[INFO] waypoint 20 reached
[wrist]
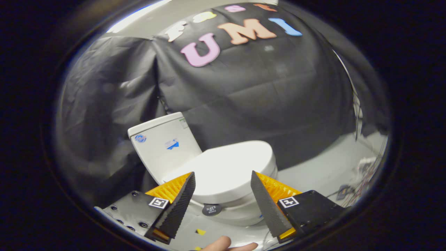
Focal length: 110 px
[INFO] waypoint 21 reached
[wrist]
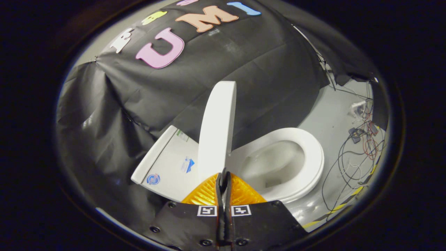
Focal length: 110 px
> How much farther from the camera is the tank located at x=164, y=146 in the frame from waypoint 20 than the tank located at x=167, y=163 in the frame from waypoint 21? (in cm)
14.2 cm
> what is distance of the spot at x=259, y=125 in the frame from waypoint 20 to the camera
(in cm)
71.6 cm
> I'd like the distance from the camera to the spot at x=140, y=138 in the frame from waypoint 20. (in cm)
41.2 cm
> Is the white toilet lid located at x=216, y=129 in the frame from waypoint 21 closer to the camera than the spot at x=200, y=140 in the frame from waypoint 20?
Yes
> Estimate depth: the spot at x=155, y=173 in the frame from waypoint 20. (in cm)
42.0 cm
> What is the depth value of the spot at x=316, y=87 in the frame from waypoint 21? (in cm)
67.1 cm
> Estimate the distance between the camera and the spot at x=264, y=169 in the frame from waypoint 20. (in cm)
26.0 cm
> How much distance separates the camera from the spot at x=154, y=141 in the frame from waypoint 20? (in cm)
46.2 cm
